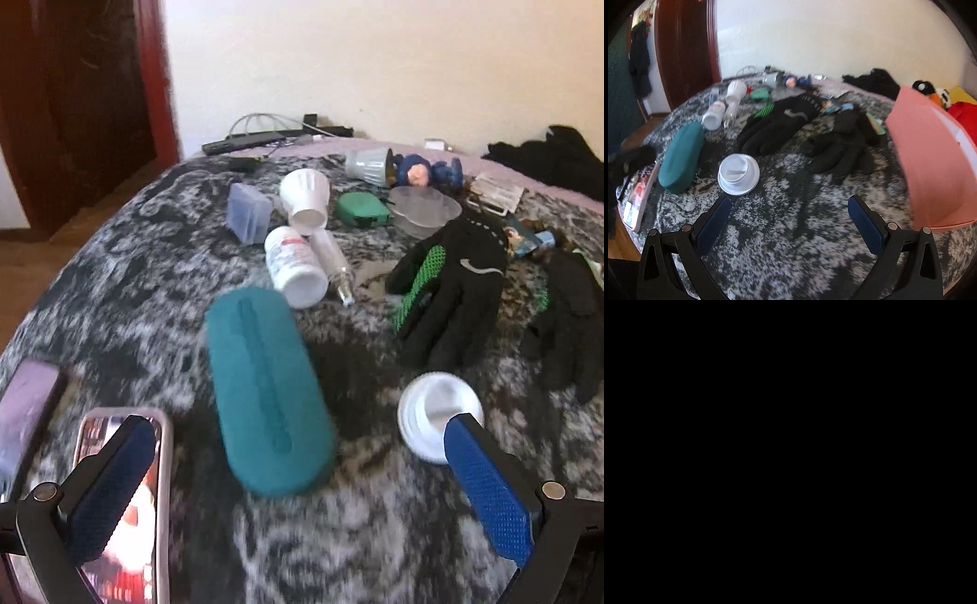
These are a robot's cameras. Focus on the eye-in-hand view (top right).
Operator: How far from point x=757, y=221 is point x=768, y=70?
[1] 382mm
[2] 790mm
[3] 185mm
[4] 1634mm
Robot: [2] 790mm
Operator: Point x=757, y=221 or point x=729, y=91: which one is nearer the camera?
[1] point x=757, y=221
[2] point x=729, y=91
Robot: [1] point x=757, y=221
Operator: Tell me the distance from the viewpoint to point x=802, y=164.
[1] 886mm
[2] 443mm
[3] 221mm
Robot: [3] 221mm
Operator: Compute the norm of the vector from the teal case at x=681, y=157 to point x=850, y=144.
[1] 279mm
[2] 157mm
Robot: [1] 279mm
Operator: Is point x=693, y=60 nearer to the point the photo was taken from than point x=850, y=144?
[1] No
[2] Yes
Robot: [1] No
